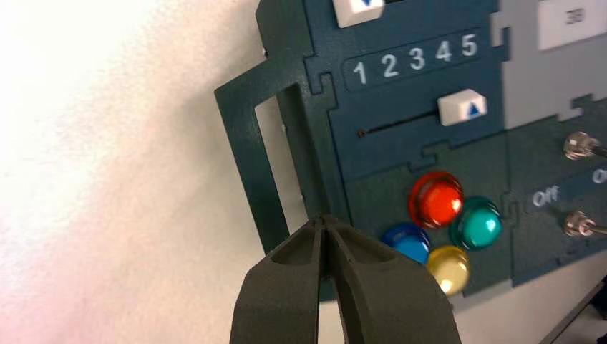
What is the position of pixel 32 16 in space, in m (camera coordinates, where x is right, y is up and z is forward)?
(-0.155, 0.091, 0.177)

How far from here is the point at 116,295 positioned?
8.94 inches

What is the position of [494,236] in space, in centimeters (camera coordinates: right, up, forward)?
(10.9, -3.6, 17.5)

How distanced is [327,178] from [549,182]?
14.4cm

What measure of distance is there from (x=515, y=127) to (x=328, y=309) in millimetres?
203

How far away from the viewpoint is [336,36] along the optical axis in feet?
0.45

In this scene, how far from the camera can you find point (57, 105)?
190 millimetres

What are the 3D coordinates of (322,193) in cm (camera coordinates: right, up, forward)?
(1.0, -1.0, 15.7)

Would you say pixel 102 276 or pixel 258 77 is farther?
pixel 102 276

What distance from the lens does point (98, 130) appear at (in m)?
0.20

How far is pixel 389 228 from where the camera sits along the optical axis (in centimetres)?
16.8

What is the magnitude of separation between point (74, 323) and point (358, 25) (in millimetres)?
274

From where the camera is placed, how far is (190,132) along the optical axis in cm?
21.3

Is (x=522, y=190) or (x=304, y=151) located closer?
(x=304, y=151)

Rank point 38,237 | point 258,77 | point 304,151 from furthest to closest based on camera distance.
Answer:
point 38,237
point 304,151
point 258,77

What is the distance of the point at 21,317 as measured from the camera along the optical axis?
0.704 ft

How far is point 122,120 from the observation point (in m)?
0.20

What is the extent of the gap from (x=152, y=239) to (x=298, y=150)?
0.459 feet

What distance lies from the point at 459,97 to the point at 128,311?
0.26 meters

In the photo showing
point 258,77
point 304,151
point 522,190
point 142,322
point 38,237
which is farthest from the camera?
point 142,322

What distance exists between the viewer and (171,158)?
0.21m

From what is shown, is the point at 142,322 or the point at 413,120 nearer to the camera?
the point at 413,120

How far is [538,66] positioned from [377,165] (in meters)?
0.11
